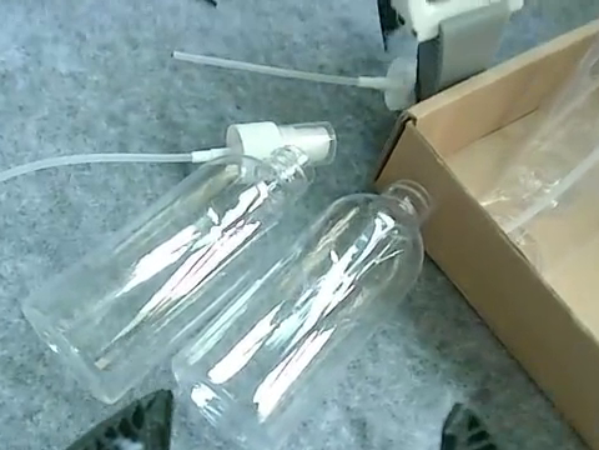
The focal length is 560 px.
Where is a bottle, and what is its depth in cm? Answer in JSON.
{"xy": [253, 369], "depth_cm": 19.7}
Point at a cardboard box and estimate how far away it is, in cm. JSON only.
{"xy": [453, 143], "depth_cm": 23.6}
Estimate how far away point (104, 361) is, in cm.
19.3
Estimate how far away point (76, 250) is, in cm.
21.1
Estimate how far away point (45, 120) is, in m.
0.236
